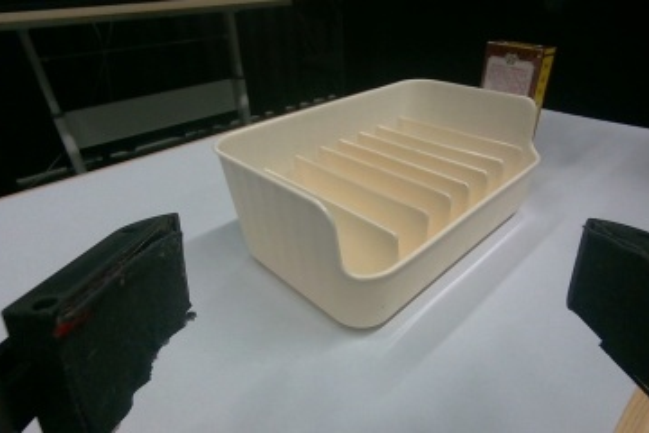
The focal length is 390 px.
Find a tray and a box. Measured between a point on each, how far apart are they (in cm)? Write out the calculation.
Tray: pixel (383, 208), depth: about 25.4 cm
Box: pixel (516, 69), depth: about 37.7 cm
Offset across the image: about 19.8 cm
Depth offset = 37.7 - 25.4 = 12.3 cm
Total distance = sqrt(offset across the image^2 + depth offset^2) = sqrt(19.8^2 + 12.3^2) = 23.3 cm
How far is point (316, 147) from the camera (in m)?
0.32
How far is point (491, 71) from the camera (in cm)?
39.9
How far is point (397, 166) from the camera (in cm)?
28.9
